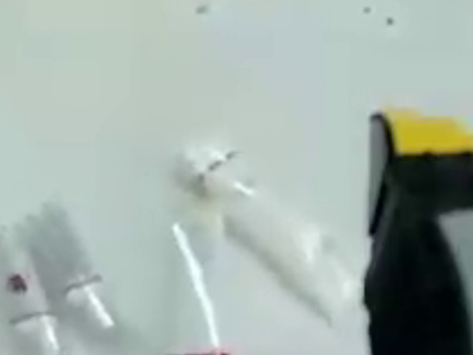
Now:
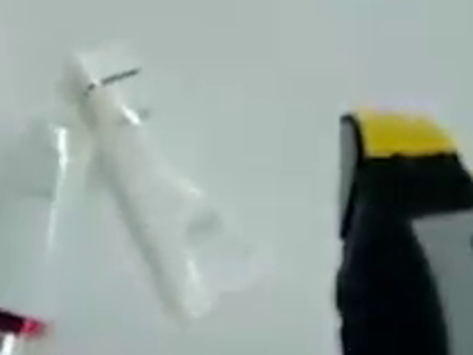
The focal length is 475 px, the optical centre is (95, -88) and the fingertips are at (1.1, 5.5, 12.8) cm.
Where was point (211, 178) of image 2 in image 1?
[322, 215]
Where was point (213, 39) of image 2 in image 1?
[286, 115]
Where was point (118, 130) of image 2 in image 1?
[236, 200]
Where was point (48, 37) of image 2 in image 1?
[145, 144]
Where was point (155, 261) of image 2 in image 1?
[297, 288]
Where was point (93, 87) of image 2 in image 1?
[204, 173]
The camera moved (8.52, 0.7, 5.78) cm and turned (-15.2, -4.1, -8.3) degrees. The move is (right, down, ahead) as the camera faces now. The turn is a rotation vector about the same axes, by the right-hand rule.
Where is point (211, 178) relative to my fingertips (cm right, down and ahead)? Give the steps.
In image 1: (322, 215)
Lens distortion: too large to triangulate
Depth ≈ 24.3 cm
Right of the camera ≈ 6.9 cm
Down from the camera ≈ 15.8 cm
Offset = (right, down, depth) - fingertips = (6.9, 15.8, 24.3) - (1.1, 5.5, 12.8) = (5.8, 10.3, 11.5) cm
Between the fingers? no
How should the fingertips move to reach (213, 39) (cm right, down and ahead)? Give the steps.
In image 1: (286, 115)
Lens distortion: too large to triangulate
Depth ≈ 33.0 cm
Right of the camera ≈ 8.6 cm
Down from the camera ≈ 9.3 cm
Offset = (right, down, depth) - fingertips = (8.6, 9.3, 33.0) - (1.1, 5.5, 12.8) = (7.5, 3.8, 20.2) cm
Between the fingers? no
